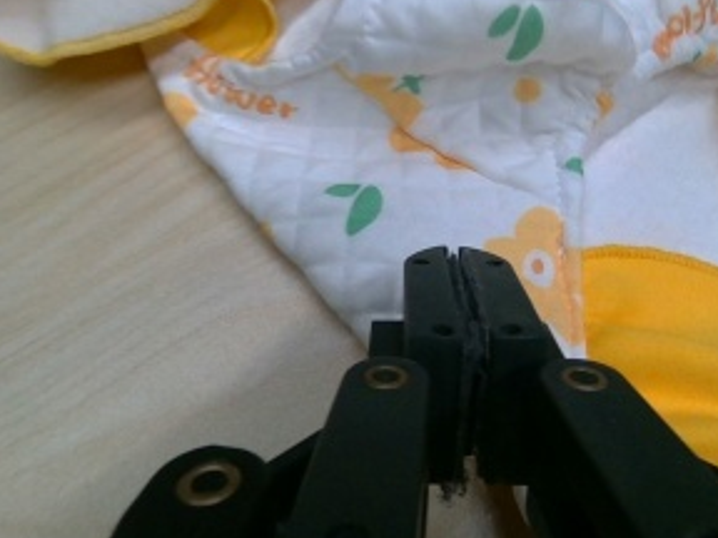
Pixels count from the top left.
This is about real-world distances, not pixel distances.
As the crow flies, the spot at (253,178) to the spot at (522,419) is 8 cm.
The distance from the camera to the spot at (522,419) is 8 cm.
The image puts the spot at (253,178) at a depth of 13 cm.
From the lens, the spot at (325,53) is about 13 cm away.
